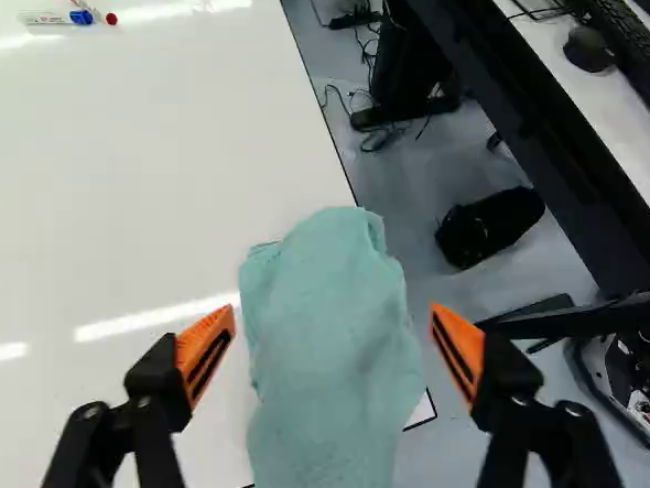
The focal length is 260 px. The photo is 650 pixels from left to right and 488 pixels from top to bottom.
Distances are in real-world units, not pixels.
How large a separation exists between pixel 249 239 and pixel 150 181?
0.465ft

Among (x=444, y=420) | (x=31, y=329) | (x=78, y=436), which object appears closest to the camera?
(x=78, y=436)

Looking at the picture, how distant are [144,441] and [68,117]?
1.435 ft

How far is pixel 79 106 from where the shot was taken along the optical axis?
1.150 feet

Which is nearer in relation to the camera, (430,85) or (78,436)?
(78,436)

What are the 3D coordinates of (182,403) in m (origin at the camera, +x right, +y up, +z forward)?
(-0.065, -0.072, 0.116)

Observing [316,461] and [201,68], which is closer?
[316,461]

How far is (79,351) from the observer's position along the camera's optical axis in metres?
0.24

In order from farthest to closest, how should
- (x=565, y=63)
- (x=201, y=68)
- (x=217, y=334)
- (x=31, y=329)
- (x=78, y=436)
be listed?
(x=565, y=63), (x=201, y=68), (x=31, y=329), (x=217, y=334), (x=78, y=436)

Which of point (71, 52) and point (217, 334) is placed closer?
point (217, 334)

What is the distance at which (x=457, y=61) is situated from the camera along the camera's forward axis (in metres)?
0.64

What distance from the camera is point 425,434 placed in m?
0.90

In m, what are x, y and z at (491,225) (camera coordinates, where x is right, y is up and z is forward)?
(0.587, 0.065, 0.921)

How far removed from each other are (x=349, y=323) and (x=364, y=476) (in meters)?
0.10

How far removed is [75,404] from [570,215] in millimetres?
760

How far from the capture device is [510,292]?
1102 millimetres

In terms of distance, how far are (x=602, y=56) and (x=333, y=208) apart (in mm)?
523

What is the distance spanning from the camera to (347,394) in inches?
6.97

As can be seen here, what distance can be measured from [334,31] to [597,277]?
1.83m

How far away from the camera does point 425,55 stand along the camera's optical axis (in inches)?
45.10

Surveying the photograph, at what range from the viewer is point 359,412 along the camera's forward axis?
0.581 ft

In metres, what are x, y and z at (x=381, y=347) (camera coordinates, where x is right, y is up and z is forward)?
(0.044, -0.080, 0.199)

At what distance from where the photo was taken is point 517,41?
456 millimetres
